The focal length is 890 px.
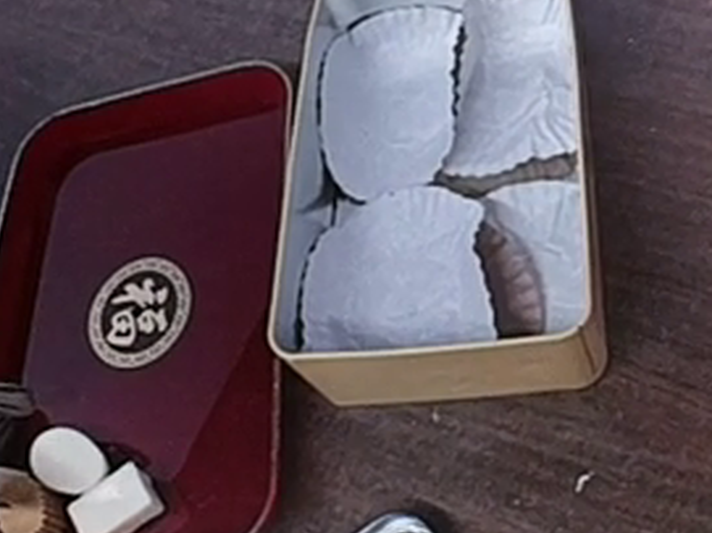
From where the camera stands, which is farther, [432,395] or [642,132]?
[642,132]

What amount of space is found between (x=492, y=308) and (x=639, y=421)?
0.069m

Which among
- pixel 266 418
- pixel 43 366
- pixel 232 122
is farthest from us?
pixel 232 122

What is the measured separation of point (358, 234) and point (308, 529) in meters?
0.122

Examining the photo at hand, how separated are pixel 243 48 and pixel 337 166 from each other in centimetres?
12.3

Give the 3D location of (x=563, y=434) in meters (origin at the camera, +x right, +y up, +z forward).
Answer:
(0.074, -0.062, 0.315)

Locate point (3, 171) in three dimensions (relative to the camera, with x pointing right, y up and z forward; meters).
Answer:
(-0.207, 0.050, 0.495)

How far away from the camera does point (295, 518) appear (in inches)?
13.22

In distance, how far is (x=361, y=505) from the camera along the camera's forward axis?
0.329 meters

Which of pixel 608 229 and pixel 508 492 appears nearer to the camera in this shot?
pixel 508 492

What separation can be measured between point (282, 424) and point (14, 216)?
8.13 inches

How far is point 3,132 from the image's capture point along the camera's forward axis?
0.512 m

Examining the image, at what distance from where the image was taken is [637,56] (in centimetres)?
37.8

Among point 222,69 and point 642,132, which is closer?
point 642,132

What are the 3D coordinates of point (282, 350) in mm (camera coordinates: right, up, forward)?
(-26, -30, 320)

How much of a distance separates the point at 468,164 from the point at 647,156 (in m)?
0.075

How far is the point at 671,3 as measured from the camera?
1.265ft

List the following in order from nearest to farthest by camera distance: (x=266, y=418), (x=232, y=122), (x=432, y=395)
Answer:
(x=432, y=395) → (x=266, y=418) → (x=232, y=122)

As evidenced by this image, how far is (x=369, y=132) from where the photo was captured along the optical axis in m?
0.392

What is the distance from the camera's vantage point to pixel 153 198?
43.8 centimetres

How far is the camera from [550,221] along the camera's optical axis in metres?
0.350

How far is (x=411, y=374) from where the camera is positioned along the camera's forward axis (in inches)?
12.33

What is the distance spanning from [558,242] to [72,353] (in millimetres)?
229
